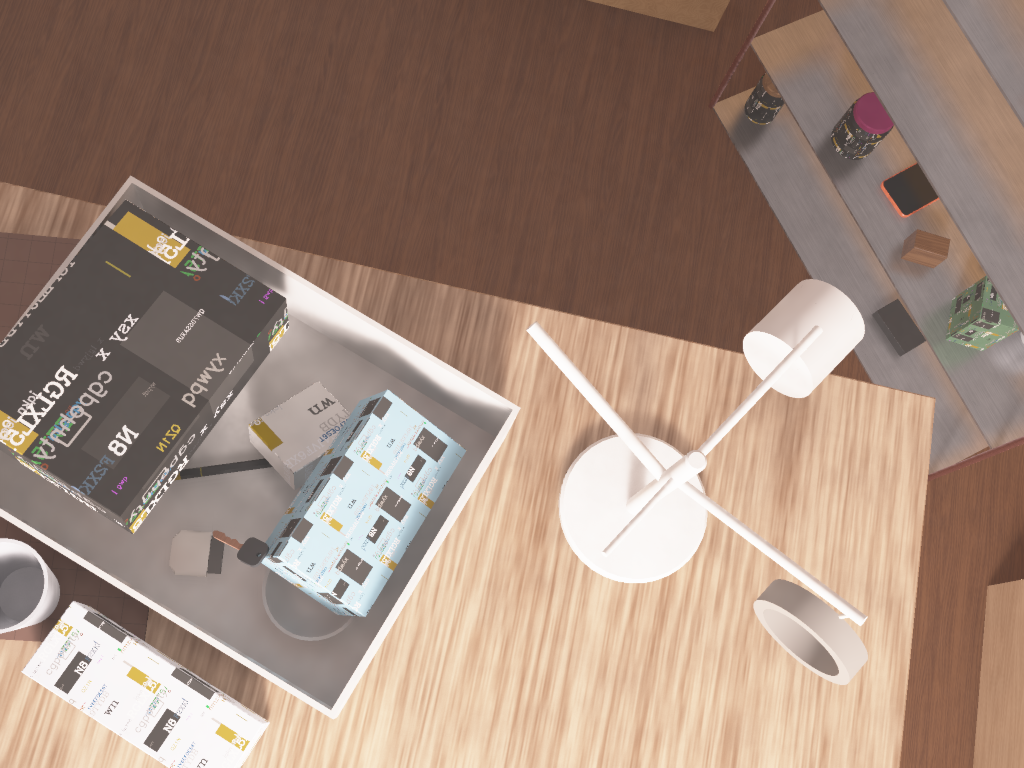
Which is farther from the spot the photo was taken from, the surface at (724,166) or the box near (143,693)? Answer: surface at (724,166)
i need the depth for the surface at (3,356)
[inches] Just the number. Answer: 36.4
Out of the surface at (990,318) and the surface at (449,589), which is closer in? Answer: surface at (449,589)
